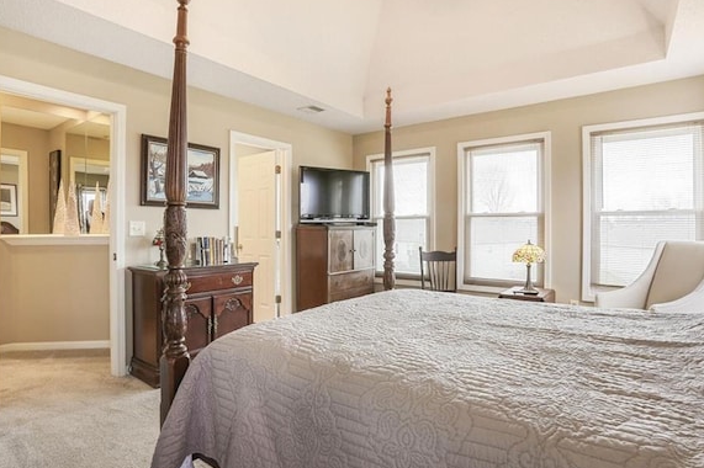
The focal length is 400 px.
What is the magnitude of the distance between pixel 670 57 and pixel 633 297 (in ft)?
6.32

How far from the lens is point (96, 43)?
2887mm

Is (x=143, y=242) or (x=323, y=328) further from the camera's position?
(x=143, y=242)

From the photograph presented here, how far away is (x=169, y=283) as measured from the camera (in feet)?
5.49

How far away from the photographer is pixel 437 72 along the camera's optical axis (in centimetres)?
426

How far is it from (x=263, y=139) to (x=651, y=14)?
12.1 ft

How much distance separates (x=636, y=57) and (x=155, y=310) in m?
4.35

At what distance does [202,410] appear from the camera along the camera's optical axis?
1.47m

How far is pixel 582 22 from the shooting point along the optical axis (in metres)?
3.38

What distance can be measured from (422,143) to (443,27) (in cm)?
148

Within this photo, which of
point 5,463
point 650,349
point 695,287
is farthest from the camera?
point 695,287

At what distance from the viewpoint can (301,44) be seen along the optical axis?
3.80 metres

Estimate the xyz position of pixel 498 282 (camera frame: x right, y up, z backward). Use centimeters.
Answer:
(166, -55, -455)

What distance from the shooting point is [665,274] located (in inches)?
124

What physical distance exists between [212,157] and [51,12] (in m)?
1.68

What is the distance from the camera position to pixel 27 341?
159 inches

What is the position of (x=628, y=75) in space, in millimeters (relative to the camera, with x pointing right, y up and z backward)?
(2443, 1404, -3519)

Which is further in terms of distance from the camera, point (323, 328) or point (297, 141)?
point (297, 141)

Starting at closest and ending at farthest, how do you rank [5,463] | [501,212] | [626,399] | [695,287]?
[626,399] → [5,463] → [695,287] → [501,212]

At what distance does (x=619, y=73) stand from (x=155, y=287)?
4.26 meters

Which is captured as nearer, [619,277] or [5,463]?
[5,463]

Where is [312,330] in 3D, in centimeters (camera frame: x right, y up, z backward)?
(-15, -38, -156)

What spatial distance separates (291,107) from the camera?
446 cm
